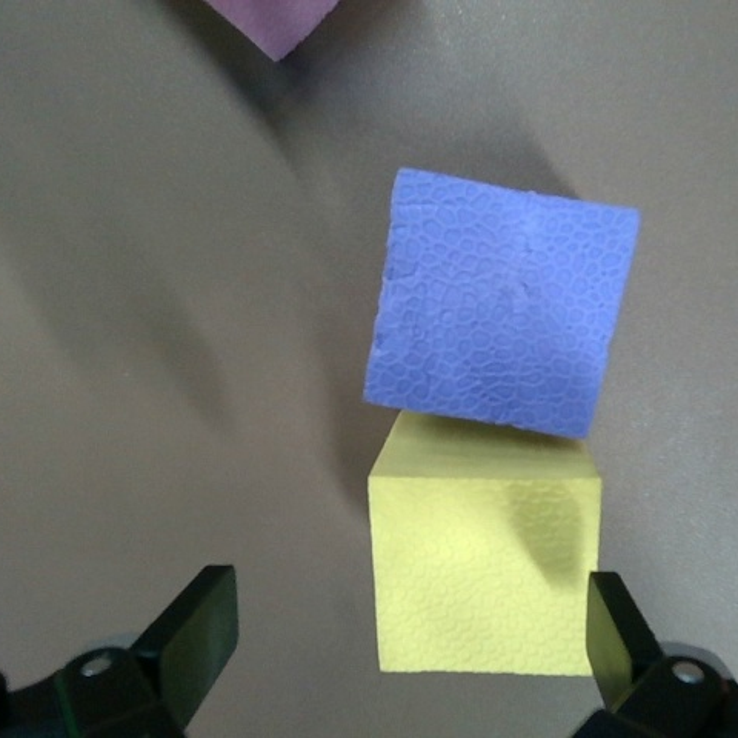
Question: Does the right side of the frame lie nearer to the yellow block seen at (485, 511) than the left side does?
Answer: yes

Question: If someone pokes the left side of the purple-blue matte foam cube seen at (505, 280) from the camera's perspective, does it slide closer or farther with respect to the pale pink block seen at (277, 23)?
Answer: farther

Question: With the camera looking straight north, which compass direction, west or east, leads from the pale pink block seen at (277, 23) toward the yellow block seen at (485, 511)?
Answer: east

